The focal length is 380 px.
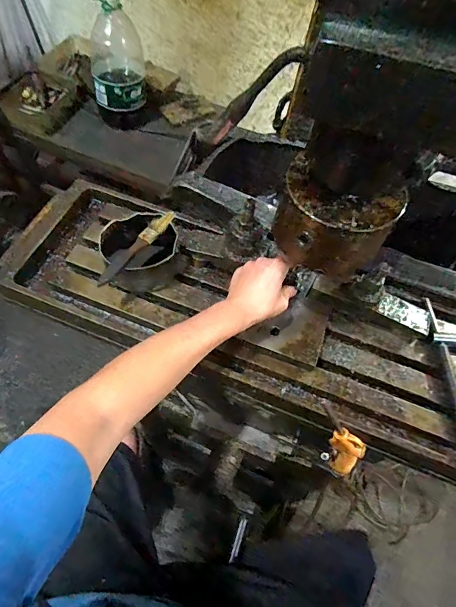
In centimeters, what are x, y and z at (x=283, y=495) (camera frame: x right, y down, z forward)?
(15.2, 53.0, 102.6)

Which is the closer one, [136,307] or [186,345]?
[186,345]

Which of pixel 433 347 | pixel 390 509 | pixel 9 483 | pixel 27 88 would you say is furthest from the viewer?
pixel 27 88

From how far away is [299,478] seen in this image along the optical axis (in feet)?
3.364

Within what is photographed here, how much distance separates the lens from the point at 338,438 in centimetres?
49.3

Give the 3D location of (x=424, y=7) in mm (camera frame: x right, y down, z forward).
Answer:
(111, -167, 242)

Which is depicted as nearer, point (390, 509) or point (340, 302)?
point (340, 302)

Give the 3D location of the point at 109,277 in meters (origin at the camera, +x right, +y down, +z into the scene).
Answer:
(-0.157, -0.032, 0.502)

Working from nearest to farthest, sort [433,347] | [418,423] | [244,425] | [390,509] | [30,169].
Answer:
[418,423]
[433,347]
[244,425]
[390,509]
[30,169]

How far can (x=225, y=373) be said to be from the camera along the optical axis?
20.13 inches

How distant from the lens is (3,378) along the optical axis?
1339 mm

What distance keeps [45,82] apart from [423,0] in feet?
4.973

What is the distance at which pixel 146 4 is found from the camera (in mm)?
1532

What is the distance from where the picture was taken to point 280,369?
51.4 cm

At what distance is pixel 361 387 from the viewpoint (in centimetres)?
52.2

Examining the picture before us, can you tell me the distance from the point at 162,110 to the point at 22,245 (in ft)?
3.595

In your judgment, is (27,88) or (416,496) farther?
(27,88)

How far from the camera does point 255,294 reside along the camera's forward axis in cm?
46.7

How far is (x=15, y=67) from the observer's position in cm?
183.5

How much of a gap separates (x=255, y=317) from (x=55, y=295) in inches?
11.94

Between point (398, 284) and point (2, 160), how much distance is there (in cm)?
178.2

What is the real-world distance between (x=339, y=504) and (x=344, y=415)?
0.725 meters

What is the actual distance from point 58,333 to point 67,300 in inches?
38.82
